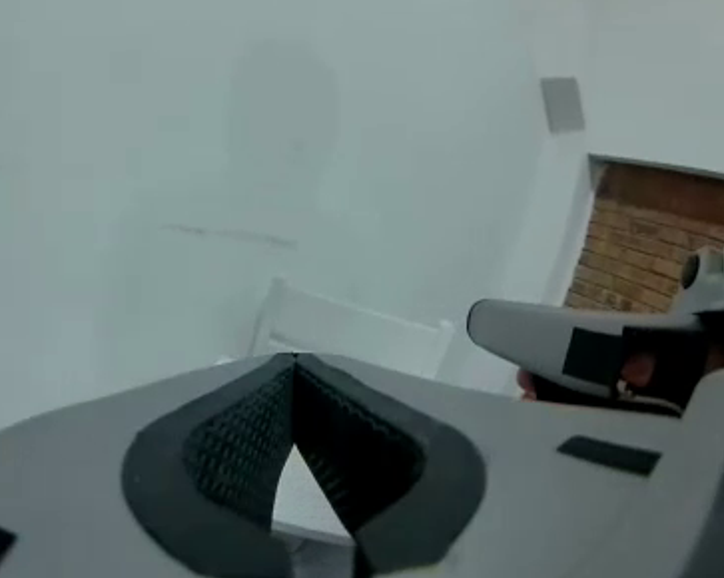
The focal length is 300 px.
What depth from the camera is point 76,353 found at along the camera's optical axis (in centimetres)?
47.2

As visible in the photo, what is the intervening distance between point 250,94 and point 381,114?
30.5 centimetres

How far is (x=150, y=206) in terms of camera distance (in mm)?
437

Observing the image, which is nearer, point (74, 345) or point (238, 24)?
point (238, 24)

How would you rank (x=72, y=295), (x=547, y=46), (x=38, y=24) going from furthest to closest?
(x=547, y=46), (x=72, y=295), (x=38, y=24)

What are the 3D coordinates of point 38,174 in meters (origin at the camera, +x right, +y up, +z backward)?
(-0.536, 0.161, -0.298)

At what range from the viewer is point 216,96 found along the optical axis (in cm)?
41.0

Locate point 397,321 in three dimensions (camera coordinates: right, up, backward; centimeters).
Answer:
(6.6, -6.1, -57.8)

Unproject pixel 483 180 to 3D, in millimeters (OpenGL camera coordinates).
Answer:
(388, 317, -896)

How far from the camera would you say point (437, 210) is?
82.8cm

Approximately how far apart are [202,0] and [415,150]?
1.896 ft

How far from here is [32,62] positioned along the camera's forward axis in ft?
0.672

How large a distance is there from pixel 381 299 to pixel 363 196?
0.984 feet

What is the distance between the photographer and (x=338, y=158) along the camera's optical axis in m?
0.597

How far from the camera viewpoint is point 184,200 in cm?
46.6

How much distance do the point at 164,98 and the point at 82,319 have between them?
1.540 feet

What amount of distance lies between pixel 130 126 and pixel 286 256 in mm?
404

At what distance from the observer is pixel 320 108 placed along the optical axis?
52.7cm

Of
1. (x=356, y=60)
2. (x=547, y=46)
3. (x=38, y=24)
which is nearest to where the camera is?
(x=38, y=24)

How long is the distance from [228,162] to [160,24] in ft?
0.928

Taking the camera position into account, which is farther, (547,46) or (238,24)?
(547,46)

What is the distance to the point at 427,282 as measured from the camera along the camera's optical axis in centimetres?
92.6

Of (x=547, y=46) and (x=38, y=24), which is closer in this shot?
(x=38, y=24)
